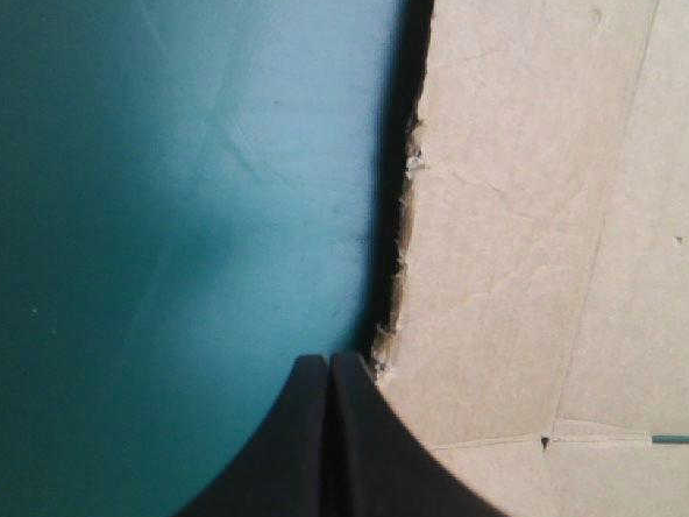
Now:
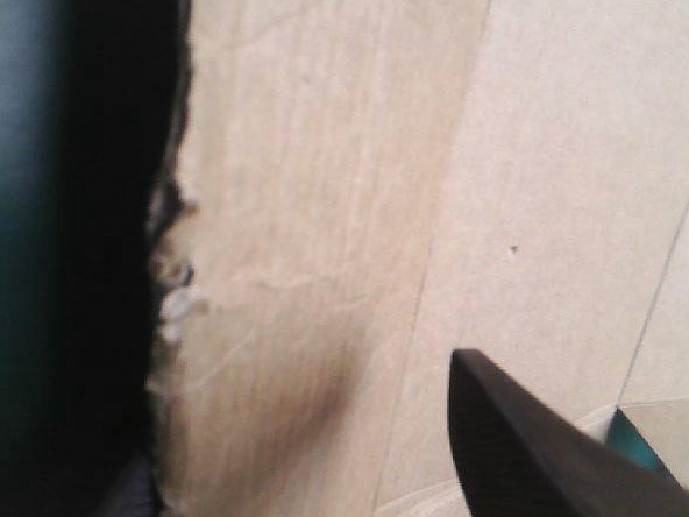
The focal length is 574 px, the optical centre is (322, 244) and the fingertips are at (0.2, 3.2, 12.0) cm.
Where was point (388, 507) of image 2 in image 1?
[569, 422]
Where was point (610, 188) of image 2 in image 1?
out of view
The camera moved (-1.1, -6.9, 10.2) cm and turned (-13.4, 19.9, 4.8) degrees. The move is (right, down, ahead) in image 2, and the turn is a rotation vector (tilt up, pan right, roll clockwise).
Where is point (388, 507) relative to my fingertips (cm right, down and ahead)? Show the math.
In image 1: (569, 422)
Lens distortion: small
Without the rotation = (569, 422) rotated by (13.4, -19.9, -4.8) degrees = (357, 262)
Parallax in y = 262 − 507 = -245 px
Pixels from centre = 262 − 244 = 18 px
Depth = (focal length × move down − pixels from centre × move ahead) / parallax = (574 × (-6.9) − 18 × 10.2) / (-245) = (-3960.6 − 183.6) / (-245) = -4144.2 / (-245) = 16.9 cm
Right of the camera = (x − centre x) × depth / focal length = (388 − 322) × 16.9 / 574 = 1.9 cm
Down from the camera = (y − centre y) × depth / focal length = (507 − 244) × 16.9 / 574 = 7.7 cm
Offset = (right, down, depth) − fingertips = (1.9, 7.7, 16.9) − (0.2, 3.2, 12.0) = (1.7, 4.5, 4.9) cm
Would the fingertips close on that exact spot? no
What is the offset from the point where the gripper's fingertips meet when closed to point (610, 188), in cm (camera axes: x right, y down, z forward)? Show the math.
In image 1: out of view, so can't triangulate
Estimated depth ≈ 18.9 cm
Right of the camera = (x − centre x) × depth / focal length = (610 − 322) × 18.9 / 574 = 9.5 cm
Down from the camera = (y − centre y) × depth / focal length = (188 − 244) × 18.9 / 574 = -1.8 cm
Offset = (right, down, depth) − fingertips = (9.5, -1.8, 18.9) − (0.2, 3.2, 12.0) = (9.3, -5.0, 6.9) cm
Would the fingertips close on that exact spot? no
